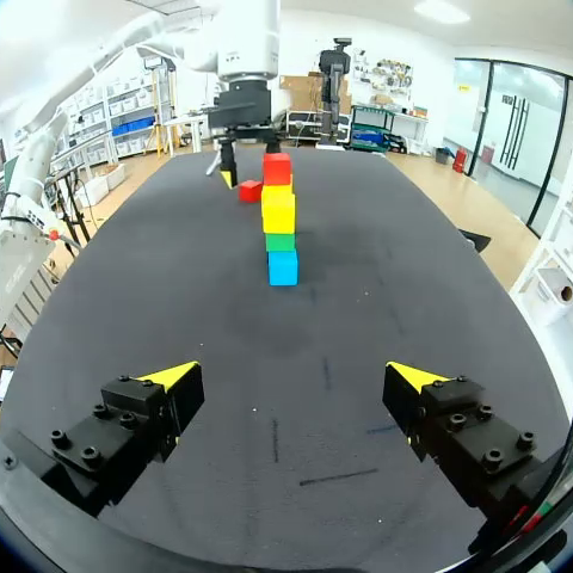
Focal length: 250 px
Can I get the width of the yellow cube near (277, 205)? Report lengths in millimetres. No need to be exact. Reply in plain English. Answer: 31 millimetres, roughly.
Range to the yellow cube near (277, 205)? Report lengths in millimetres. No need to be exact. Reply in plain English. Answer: Its depth is about 230 millimetres.
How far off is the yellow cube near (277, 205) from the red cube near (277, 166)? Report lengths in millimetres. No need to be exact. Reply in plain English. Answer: approx 56 millimetres
